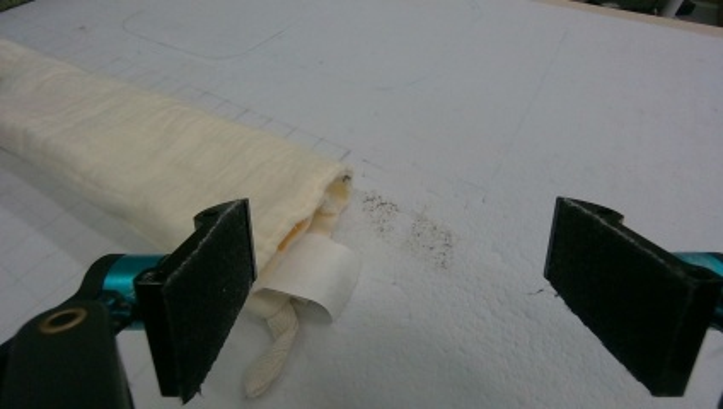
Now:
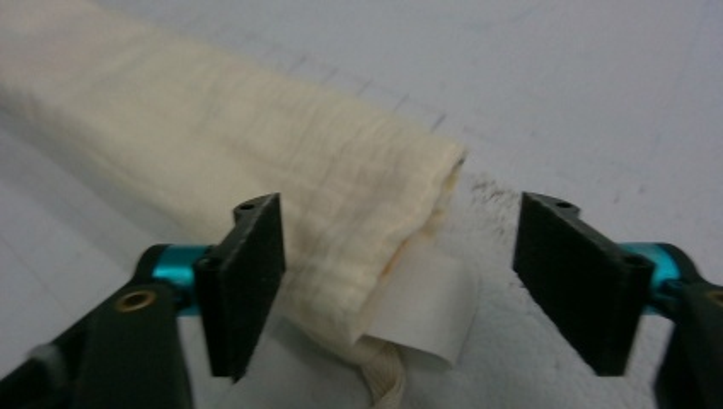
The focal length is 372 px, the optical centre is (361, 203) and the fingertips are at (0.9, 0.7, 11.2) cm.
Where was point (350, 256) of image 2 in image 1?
[260, 230]
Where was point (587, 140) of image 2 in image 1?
[450, 168]
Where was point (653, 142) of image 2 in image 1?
[495, 168]
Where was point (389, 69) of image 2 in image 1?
[313, 117]
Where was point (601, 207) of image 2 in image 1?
[454, 211]
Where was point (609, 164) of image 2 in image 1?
[464, 183]
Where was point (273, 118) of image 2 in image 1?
[212, 147]
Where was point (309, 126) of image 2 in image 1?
[237, 152]
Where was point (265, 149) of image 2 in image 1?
[202, 165]
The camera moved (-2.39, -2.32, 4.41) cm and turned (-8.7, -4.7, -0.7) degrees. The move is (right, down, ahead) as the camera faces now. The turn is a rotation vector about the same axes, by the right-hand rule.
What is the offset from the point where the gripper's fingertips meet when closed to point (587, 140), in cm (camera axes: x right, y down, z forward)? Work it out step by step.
Same point in image 1: (450, 168)
Lens distortion: small
With the camera's turn undone = (450, 168) rotated by (8.7, 4.7, 0.7) degrees = (487, 109)
Parallax in x = 487 - 587 = -100 px
Pixels from centre = 487 - 361 = 126 px
Depth = (focal length * move right - pixels from centre * move ahead) / parallax = (372 * (-2.39) - 126 * 4.41) / (-100) = (-889.08 - 555.66) / (-100) = -1444.74 / (-100) = 14.4 cm
Right of the camera = (x - centre x) * depth / focal length = (587 - 361) * 14.4 / 372 = 8.7 cm
Down from the camera = (y - centre y) * depth / focal length = (140 - 203) * 14.4 / 372 = -2.4 cm
From the fingertips = (right, down, depth) - fingertips = (8.7, -2.4, 14.4) - (0.9, 0.7, 11.2) = (7.8, -3.1, 3.2) cm
If I closed now, would that point be between the fingertips? no
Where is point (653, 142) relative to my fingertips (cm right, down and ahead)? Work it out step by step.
Same point in image 1: (495, 168)
Lens distortion: small
With the camera's turn undone = (495, 168) rotated by (8.7, 4.7, 0.7) degrees = (536, 109)
Parallax in x = 536 - 653 = -117 px
Pixels from centre = 536 - 361 = 175 px
Depth = (focal length * move right - pixels from centre * move ahead) / parallax = (372 * (-2.39) - 175 * 4.41) / (-117) = (-889.08 - 771.75) / (-117) = -1660.83 / (-117) = 14.2 cm
Right of the camera: about 11.3 cm
Down from the camera: about -2.4 cm
From the fingertips = (right, down, depth) - fingertips = (11.3, -2.4, 14.2) - (0.9, 0.7, 11.2) = (10.4, -3.1, 3.0) cm
If I closed now, would that point be between the fingertips? no
